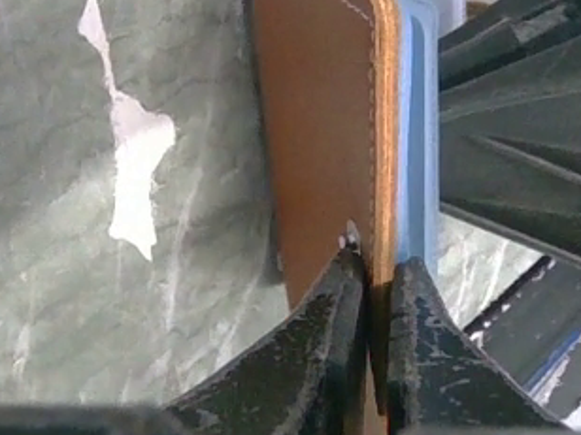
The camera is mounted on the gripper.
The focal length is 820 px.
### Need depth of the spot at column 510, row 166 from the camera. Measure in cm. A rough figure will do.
19cm.

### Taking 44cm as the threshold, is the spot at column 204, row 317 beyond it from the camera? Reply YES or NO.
NO.

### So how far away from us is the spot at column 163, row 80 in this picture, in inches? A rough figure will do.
7in.

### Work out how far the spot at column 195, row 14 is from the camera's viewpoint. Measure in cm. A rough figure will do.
18cm.

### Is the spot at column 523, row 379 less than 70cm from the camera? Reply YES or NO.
YES.

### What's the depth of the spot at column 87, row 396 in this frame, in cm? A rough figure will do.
19cm.

